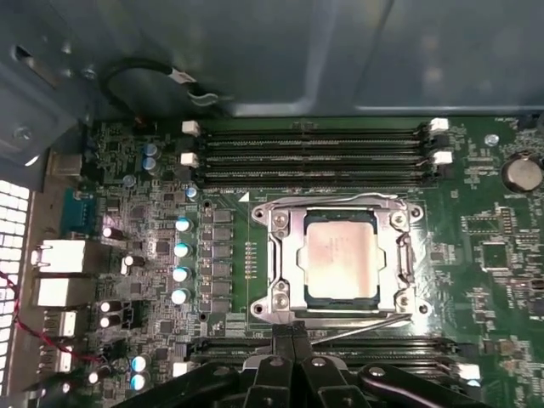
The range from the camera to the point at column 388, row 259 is 19.1 cm.
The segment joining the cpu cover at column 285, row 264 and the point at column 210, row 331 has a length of 5.7 cm.
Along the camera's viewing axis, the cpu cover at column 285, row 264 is 19.3 cm out.
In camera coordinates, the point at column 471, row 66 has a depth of 16.8 cm.
